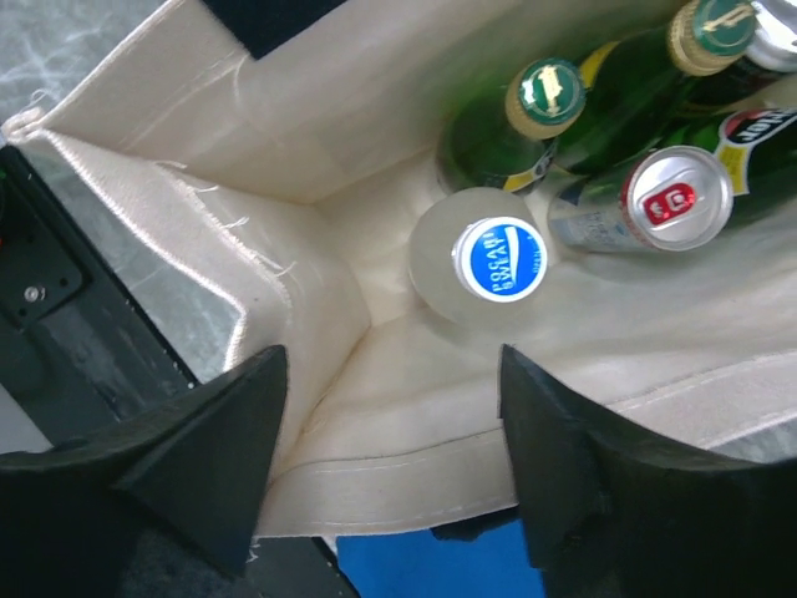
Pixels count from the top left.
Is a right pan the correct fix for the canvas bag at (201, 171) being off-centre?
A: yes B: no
B: no
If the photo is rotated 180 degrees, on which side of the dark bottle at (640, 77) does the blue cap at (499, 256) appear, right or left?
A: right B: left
A: right
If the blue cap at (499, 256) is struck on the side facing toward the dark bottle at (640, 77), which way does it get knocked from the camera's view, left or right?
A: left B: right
A: left
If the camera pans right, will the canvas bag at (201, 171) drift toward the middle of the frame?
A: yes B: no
B: no
